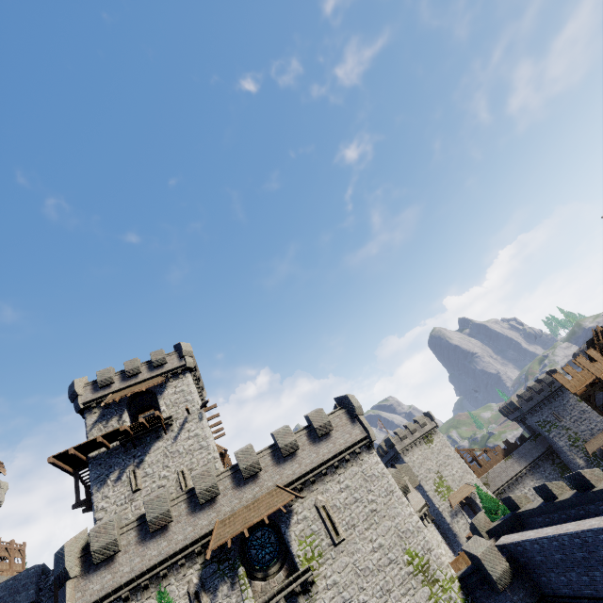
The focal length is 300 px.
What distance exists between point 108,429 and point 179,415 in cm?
615

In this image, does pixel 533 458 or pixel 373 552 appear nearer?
pixel 373 552

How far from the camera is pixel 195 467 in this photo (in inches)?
1029

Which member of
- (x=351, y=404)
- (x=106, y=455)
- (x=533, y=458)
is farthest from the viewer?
(x=533, y=458)

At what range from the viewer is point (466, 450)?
57.9m

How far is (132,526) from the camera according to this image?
18.5 m

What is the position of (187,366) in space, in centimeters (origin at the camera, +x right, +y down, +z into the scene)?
(-1210, 698, 3212)

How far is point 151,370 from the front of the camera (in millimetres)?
31438

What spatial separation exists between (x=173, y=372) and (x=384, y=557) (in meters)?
24.1

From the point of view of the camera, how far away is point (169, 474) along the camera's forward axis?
25.6 metres

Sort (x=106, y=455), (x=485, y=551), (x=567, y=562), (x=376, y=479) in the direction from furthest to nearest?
(x=106, y=455) > (x=376, y=479) > (x=485, y=551) > (x=567, y=562)

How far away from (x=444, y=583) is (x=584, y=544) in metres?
8.40

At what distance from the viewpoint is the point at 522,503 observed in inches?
878

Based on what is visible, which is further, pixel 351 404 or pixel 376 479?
pixel 351 404

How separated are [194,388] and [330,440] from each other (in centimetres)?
1567

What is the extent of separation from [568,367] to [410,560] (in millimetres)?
26199

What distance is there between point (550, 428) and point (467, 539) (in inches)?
1008

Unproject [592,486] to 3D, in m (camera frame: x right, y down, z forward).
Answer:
(16.48, 10.50, 17.09)

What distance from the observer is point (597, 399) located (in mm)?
56312

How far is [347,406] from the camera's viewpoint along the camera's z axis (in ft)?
80.9

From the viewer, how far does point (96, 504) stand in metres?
23.8

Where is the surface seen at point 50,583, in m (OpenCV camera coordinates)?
(-21.76, 24.45, 26.12)

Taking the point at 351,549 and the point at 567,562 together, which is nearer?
the point at 567,562
